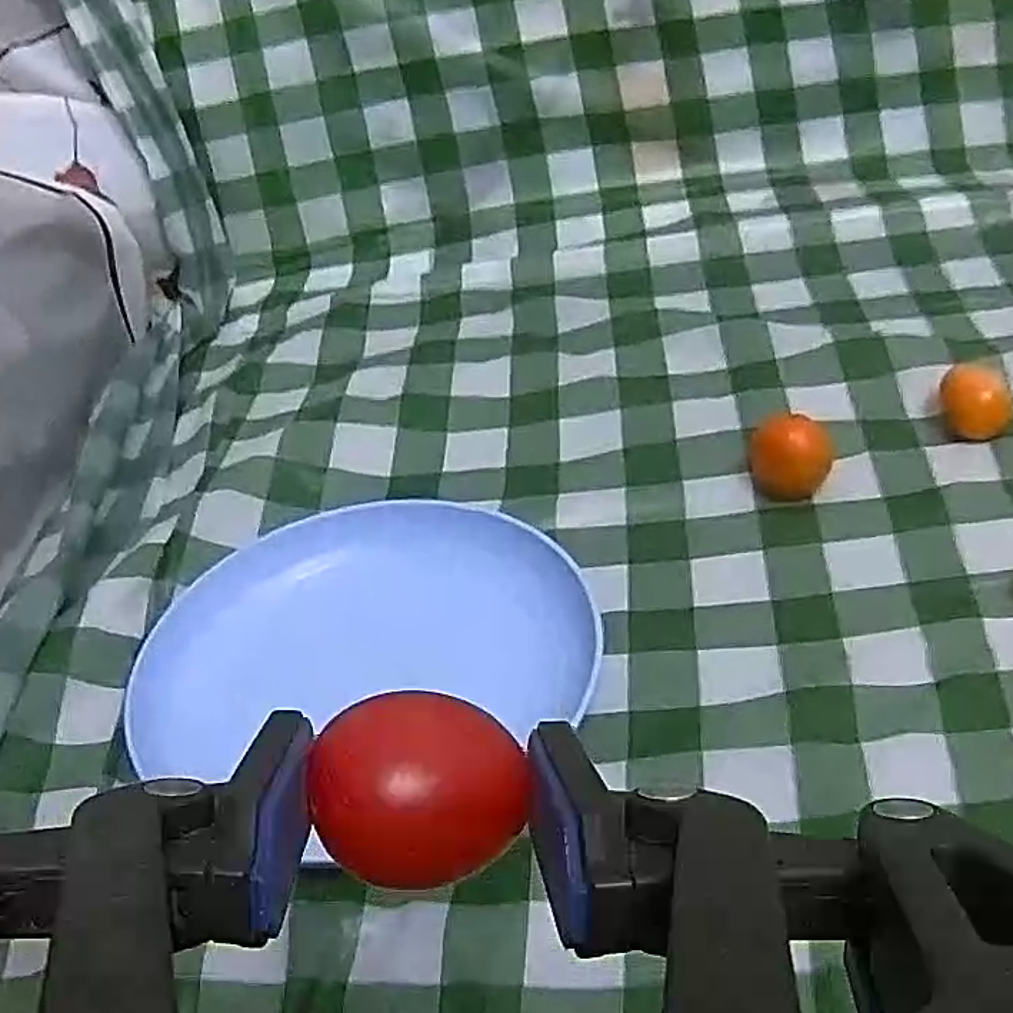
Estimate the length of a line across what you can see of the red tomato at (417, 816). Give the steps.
Physical size ≈ 2.5 cm
Edges: (417, 692), (417, 890)
Apparent size = 890 - 692 = 198 px
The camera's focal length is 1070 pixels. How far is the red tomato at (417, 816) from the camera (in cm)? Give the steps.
Distance from the camera = focal length * physical size / apparent size = 1070 * 2.5 / 198 = 13.5 cm
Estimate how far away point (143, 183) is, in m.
0.705
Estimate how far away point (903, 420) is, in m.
0.489
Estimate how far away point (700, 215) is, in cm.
66.9
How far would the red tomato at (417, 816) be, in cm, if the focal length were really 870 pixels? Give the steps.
Distance from the camera = focal length * physical size / apparent size = 870 * 2.5 / 198 = 11.0 cm
